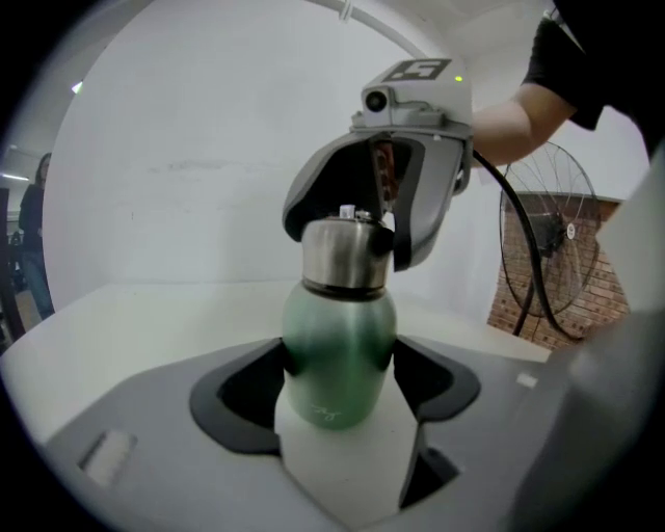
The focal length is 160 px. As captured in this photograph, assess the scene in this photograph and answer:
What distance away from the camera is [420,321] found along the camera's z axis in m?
0.282

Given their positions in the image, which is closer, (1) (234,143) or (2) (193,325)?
(2) (193,325)

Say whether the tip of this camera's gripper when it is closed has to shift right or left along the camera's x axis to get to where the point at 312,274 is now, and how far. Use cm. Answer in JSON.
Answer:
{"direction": "left", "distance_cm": 2.1}

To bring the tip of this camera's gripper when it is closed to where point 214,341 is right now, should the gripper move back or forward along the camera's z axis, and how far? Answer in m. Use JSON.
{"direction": "forward", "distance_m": 0.060}

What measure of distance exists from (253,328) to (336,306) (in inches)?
7.77

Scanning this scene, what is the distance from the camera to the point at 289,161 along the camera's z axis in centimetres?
35.2

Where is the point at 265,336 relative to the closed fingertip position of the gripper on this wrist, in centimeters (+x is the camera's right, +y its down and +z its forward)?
(-10.8, 5.1, 9.6)

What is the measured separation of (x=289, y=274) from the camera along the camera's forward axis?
1.364 feet

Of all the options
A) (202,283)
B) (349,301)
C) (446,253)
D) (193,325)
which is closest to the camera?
(349,301)

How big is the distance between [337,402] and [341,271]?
90 millimetres

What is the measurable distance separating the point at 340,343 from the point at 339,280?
36 mm

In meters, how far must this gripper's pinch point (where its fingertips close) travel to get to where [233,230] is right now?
0.360

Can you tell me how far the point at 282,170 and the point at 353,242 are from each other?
38.9 centimetres

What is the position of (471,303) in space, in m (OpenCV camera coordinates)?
(0.844, 0.241, 0.769)

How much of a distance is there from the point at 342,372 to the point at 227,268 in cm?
37.7

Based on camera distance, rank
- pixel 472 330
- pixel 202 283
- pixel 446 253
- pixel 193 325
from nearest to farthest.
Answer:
pixel 193 325 < pixel 472 330 < pixel 202 283 < pixel 446 253

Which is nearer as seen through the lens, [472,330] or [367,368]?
[367,368]

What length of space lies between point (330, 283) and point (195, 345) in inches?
8.34

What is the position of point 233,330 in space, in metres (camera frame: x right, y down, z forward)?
(-0.150, 0.099, 0.200)

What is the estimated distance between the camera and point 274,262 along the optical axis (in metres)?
0.392

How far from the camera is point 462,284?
0.750 m

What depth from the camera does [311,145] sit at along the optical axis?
1.197 feet

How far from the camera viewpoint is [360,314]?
0.273ft

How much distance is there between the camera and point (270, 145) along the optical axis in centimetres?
32.2

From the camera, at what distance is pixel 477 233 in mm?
700

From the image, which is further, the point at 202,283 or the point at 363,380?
the point at 202,283

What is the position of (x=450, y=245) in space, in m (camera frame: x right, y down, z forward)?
(0.584, -0.096, 0.679)
